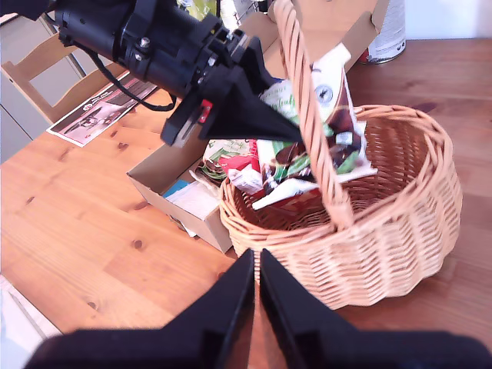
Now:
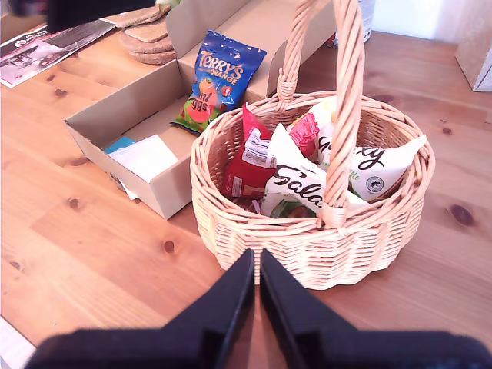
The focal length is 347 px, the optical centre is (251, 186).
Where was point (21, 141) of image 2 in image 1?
[93, 193]
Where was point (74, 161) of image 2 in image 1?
[136, 205]
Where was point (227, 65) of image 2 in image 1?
hidden
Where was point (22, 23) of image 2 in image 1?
[88, 89]
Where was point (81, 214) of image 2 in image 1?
[144, 253]
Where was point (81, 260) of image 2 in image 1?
[147, 296]
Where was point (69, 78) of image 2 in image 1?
[129, 132]
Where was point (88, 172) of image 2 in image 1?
[149, 214]
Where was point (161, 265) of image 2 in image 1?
hidden
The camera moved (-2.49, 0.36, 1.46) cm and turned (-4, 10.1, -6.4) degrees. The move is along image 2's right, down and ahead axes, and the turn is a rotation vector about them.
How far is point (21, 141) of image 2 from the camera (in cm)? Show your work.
Match in image 1: (93, 193)
Lens distortion: small
With the camera's turn undone = (93, 193) rotated by (4, -10.1, 6.4) degrees = (13, 145)
Disparity in x = 13 - 21 = -8 px, too small to triangulate
Estimated depth ≈ 56.0 cm
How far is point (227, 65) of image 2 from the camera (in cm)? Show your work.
Match in image 1: hidden, so can't triangulate
Estimated depth ≈ 49.5 cm
